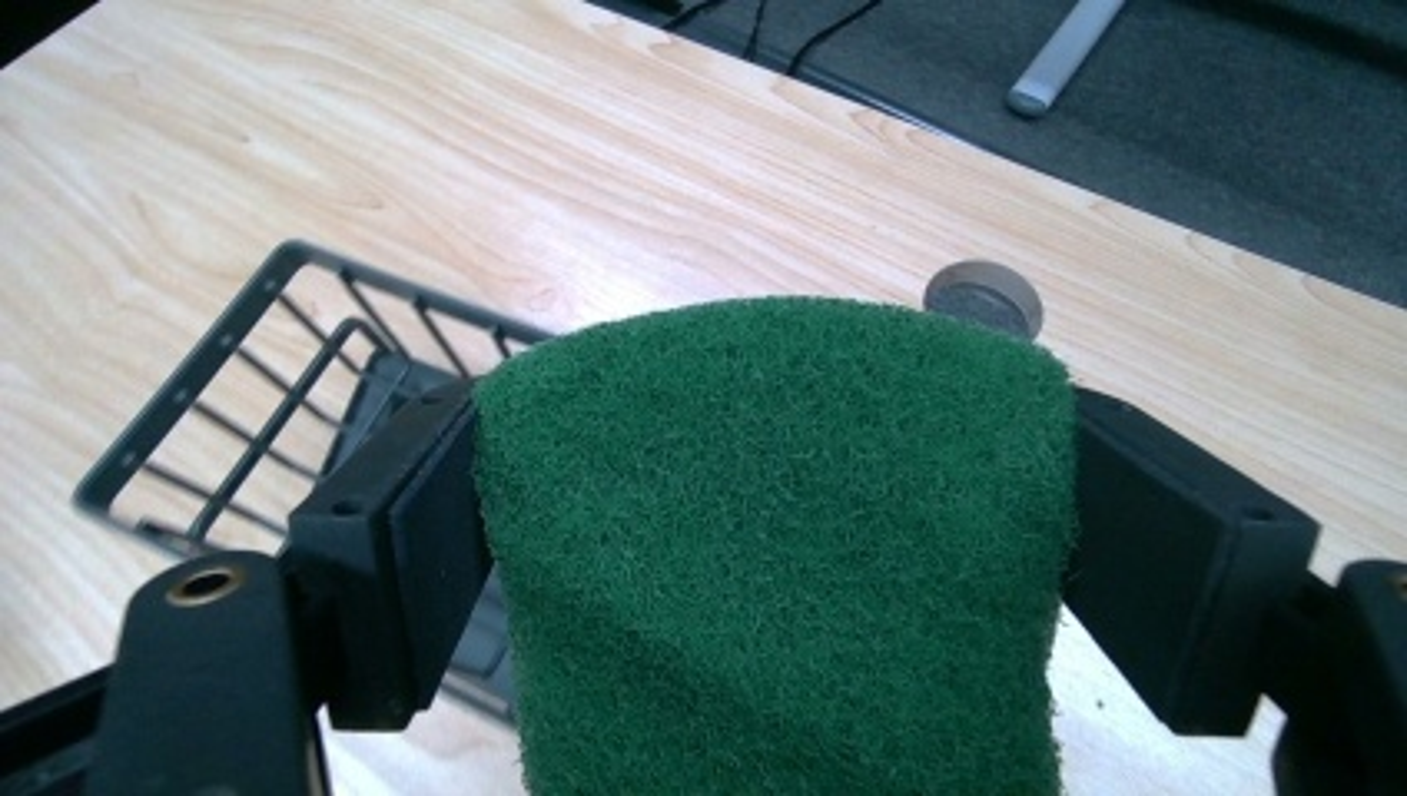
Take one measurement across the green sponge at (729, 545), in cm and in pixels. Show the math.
True span ≈ 6.7 cm
Endpoints: (492, 545), (1070, 545)
Span in pixels = 1070 - 492 = 578 px
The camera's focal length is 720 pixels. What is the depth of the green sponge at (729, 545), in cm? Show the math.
Distance from the camera = focal length * true span / span in pixels = 720 * 6.7 / 578 = 8.3 cm
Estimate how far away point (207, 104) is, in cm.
39.6
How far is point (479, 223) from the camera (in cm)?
34.7
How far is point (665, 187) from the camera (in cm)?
35.2
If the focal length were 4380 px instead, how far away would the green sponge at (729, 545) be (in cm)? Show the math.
Distance from the camera = focal length * true span / span in pixels = 4380 * 6.7 / 578 = 50.8 cm
